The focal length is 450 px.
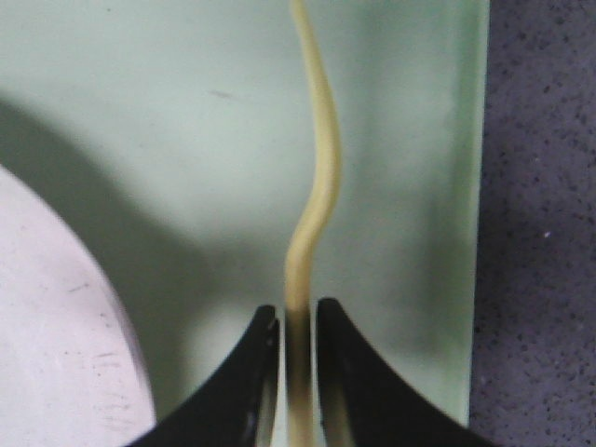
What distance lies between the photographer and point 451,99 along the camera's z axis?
5.83 inches

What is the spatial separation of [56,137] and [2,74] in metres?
0.025

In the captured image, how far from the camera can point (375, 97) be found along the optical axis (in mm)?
149

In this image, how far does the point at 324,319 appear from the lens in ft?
0.338

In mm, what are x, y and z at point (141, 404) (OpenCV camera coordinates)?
(-49, 58, 139)

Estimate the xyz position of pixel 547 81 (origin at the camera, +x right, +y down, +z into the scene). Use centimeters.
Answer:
(8.2, -4.4, 15.4)

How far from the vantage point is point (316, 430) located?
0.151 meters

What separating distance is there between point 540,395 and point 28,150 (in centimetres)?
18.9

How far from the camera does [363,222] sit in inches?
5.93

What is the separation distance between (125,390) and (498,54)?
0.161m

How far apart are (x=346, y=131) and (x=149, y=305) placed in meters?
0.086

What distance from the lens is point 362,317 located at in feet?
0.500

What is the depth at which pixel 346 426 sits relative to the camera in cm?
7.1

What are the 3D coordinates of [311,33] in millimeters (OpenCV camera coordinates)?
(3, -58, 146)

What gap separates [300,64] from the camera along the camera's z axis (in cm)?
14.7

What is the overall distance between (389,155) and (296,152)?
0.100 ft

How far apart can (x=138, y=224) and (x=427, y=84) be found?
0.341 feet

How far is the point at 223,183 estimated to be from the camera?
0.148 m
